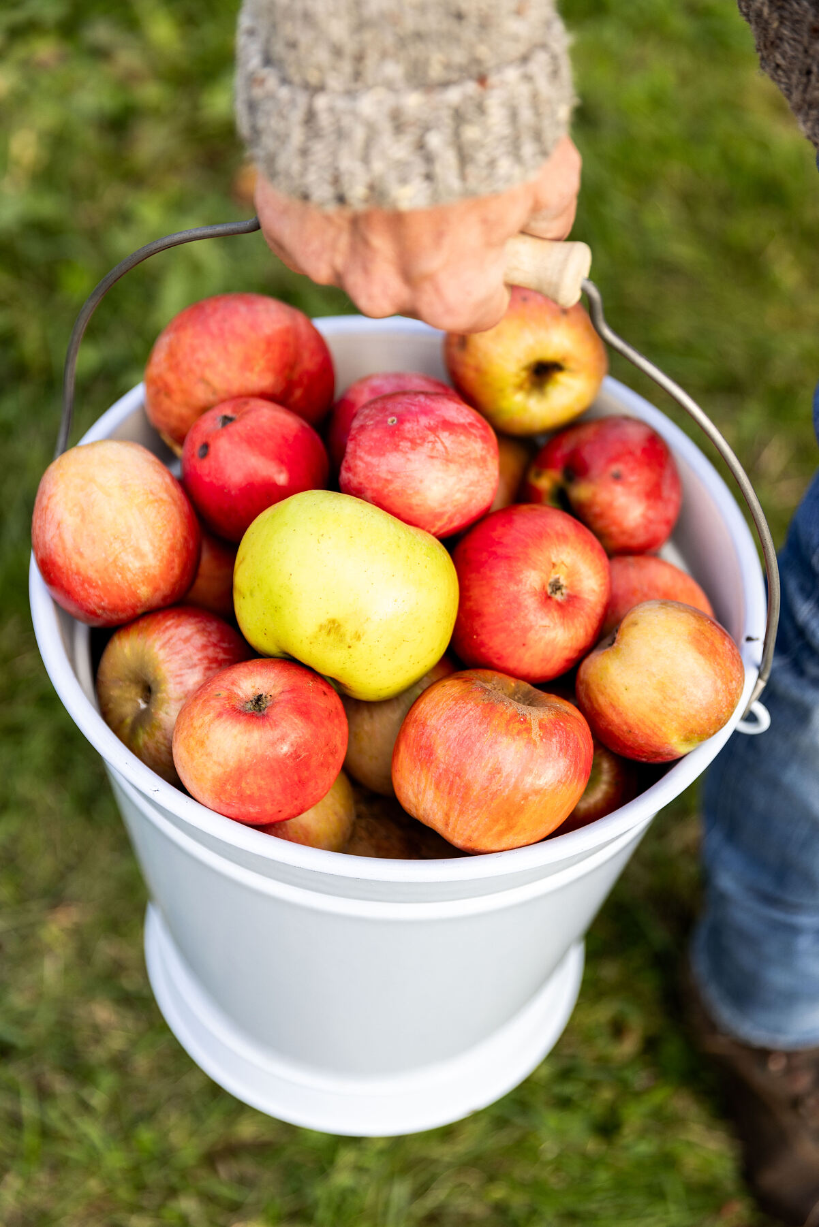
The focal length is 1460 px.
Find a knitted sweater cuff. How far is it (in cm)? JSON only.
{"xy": [403, 131], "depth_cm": 42.3}
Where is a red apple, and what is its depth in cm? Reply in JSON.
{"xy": [491, 760], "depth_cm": 52.4}
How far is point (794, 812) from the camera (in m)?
0.65
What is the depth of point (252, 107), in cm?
44.0
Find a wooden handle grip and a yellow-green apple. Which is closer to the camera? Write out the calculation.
Wooden handle grip: pixel (548, 266), depth ≈ 48.1 cm
Yellow-green apple: pixel (344, 593), depth ≈ 53.3 cm
Compare the depths: 48.1 < 53.3
Closer: wooden handle grip
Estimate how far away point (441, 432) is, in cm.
57.7
